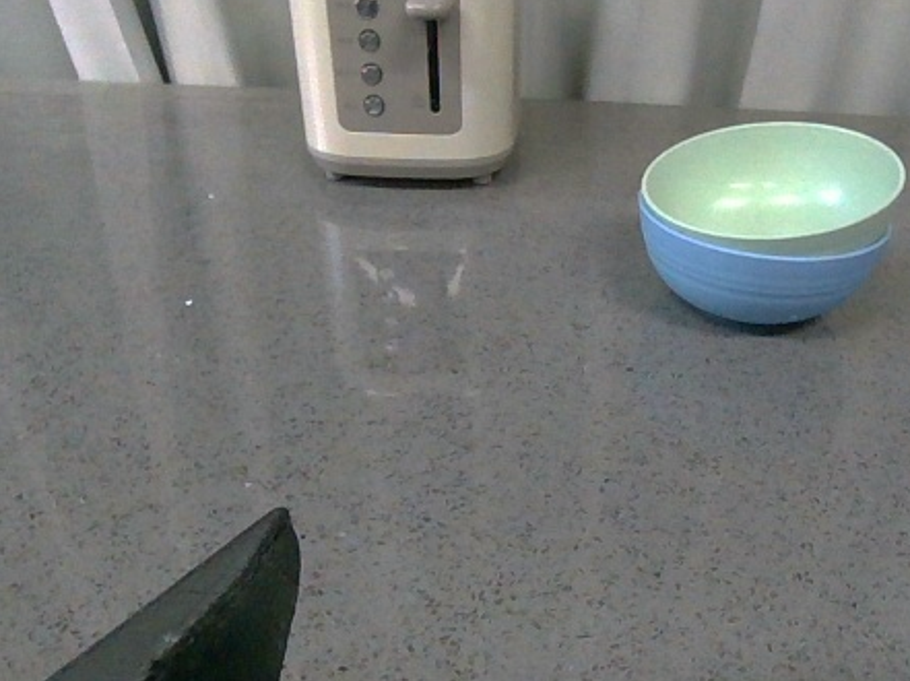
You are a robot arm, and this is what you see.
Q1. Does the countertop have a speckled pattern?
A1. Yes, the countertop is covered in small specks.

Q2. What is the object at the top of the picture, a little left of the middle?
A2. A cream-coloured toaster

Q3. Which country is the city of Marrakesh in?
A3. Morocco

Q4. Looking at the image, is the green bowl at x=770, y=186 situated on the gripper's left or right?
A4. Right

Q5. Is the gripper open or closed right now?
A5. I can't tell, because only one dark finger shows at the bottom-left edge.

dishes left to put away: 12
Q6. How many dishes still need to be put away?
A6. 12 dishes

Q7. How far should the hand move laterally to line up with the blue bowl at x=762, y=273?
A7. Right 9.1 cm

